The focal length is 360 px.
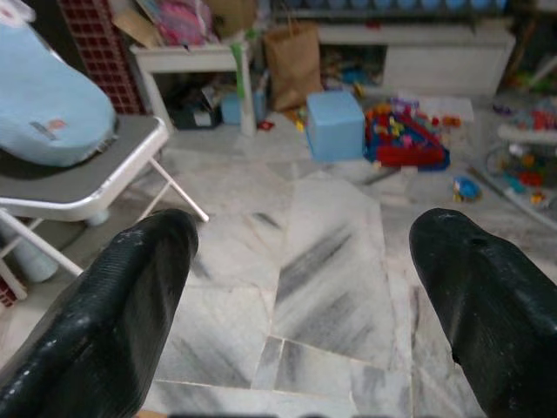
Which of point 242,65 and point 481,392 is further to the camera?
point 242,65

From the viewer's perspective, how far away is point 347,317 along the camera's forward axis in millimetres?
917

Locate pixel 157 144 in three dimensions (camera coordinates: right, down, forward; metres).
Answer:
(-0.304, -0.158, 0.876)

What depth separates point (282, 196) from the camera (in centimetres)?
128.6

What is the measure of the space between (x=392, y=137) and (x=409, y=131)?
92mm

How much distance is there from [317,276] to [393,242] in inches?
10.73

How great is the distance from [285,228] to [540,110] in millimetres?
1002

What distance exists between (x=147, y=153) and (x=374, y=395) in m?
0.755

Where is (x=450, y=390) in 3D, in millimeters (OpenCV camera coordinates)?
(373, 400, 778)

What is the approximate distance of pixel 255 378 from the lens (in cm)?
81.5

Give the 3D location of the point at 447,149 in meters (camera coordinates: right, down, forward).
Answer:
(0.683, -0.244, 1.449)

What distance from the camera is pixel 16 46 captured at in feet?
2.560

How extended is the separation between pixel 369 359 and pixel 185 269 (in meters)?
0.846

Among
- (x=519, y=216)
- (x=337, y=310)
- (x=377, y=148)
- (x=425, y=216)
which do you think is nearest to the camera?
(x=425, y=216)

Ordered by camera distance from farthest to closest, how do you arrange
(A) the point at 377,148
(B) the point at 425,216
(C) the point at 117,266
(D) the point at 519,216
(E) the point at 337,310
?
(A) the point at 377,148, (D) the point at 519,216, (E) the point at 337,310, (B) the point at 425,216, (C) the point at 117,266

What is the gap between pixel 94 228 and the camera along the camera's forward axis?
120.9 centimetres

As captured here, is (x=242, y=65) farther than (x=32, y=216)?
Yes

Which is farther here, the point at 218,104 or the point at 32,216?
the point at 218,104

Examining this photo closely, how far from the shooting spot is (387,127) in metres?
1.535

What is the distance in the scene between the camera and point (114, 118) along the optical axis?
89.2 centimetres

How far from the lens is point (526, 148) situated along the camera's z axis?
1151mm

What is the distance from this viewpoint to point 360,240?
3.636 feet

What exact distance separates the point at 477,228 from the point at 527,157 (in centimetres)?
153.3
